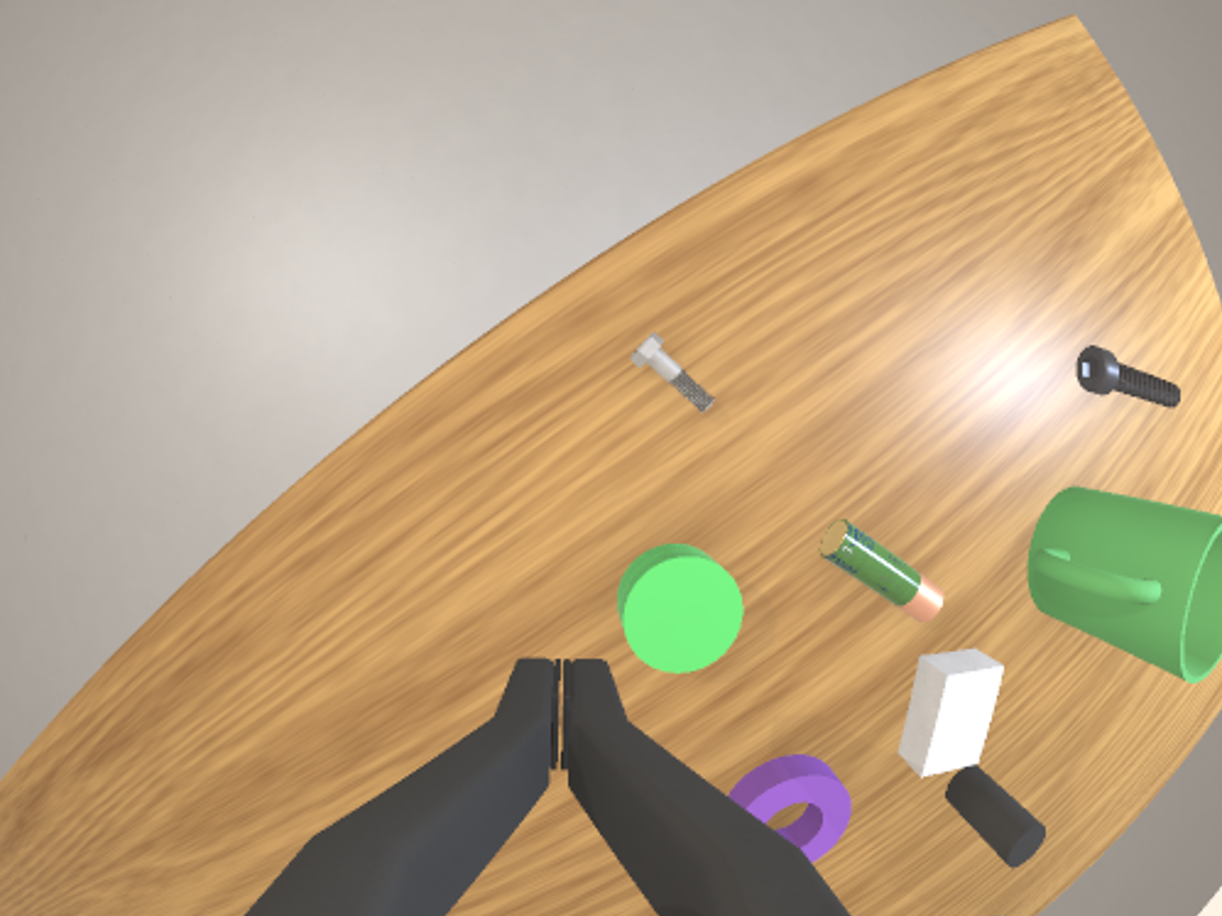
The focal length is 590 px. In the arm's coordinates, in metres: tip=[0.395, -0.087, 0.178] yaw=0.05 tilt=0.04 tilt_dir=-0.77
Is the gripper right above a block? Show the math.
Block: at (948, 711)
Going straight down, the gripper lands at: (557, 577)
Error right in the image ≈ 0.185 m
Error up in the image ≈ -0.060 m
Image right, in the arm's axes = (cos(yaw), sin(yaw)) = (cos(0.05), sin(0.05)) = (0.999, 0.050)
Image up, in the arm's axes = (-sin(yaw), cos(yaw)) = (-0.050, 0.999)
Move = error right * image right + error up * image up = 0.185 * (0.999, 0.050) + (-0.060) * (-0.050, 0.999) = (0.188, -0.051) m
Target = tip + move = (0.395, -0.087) + (0.188, -0.051) = (0.583, -0.138) m
Distance to move = sqrt(0.188^2 + (-0.051)^2) = 0.195 m
Lined up (within 0.02 m)? 0.195 >= 0.02, so no
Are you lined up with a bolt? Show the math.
Bolt: at (672, 371)
Going straight down, the gripper lands at: (557, 577)
Error right in the image ≈ 0.041 m
Error up in the image ≈ 0.082 m
Image right, in the arm's axes = (cos(yaw), sin(yaw)) = (cos(0.05), sin(0.05)) = (0.999, 0.050)
Image up, in the arm's axes = (-sin(yaw), cos(yaw)) = (-0.050, 0.999)
Move = error right * image right + error up * image up = 0.041 * (0.999, 0.050) + 0.082 * (-0.050, 0.999) = (0.037, 0.084) m
Target = tip + move = (0.395, -0.087) + (0.037, 0.084) = (0.432, -0.003) m
Distance to move = sqrt(0.037^2 + 0.084^2) = 0.092 m
Lined up (within 0.02 m)? 0.092 >= 0.02, so no
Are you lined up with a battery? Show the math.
Battery: at (880, 571)
Going straight down, the gripper lands at: (557, 577)
Error right in the image ≈ 0.135 m
Error up in the image ≈ 0.007 m
Image right, in the arm's axes = (cos(yaw), sin(yaw)) = (cos(0.05), sin(0.05)) = (0.999, 0.050)
Image up, in the arm's axes = (-sin(yaw), cos(yaw)) = (-0.050, 0.999)
Move = error right * image right + error up * image up = 0.135 * (0.999, 0.050) + 0.007 * (-0.050, 0.999) = (0.135, 0.014) m
Target = tip + move = (0.395, -0.087) + (0.135, 0.014) = (0.530, -0.073) m
Distance to move = sqrt(0.135^2 + 0.014^2) = 0.136 m
Lined up (within 0.02 m)? 0.136 >= 0.02, so no
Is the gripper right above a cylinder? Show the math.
Cylinder: at (679, 608)
Going straight down, the gripper lands at: (557, 577)
Error right in the image ≈ 0.046 m
Error up in the image ≈ -0.005 m
Image right, in the arm's axes = (cos(yaw), sin(yaw)) = (cos(0.05), sin(0.05)) = (0.999, 0.050)
Image up, in the arm's axes = (-sin(yaw), cos(yaw)) = (-0.050, 0.999)
Move = error right * image right + error up * image up = 0.046 * (0.999, 0.050) + (-0.005) * (-0.050, 0.999) = (0.046, -0.003) m
Target = tip + move = (0.395, -0.087) + (0.046, -0.003) = (0.441, -0.090) m
Distance to move = sqrt(0.046^2 + (-0.003)^2) = 0.046 m
Lined up (within 0.02 m)? 0.046 >= 0.02, so no
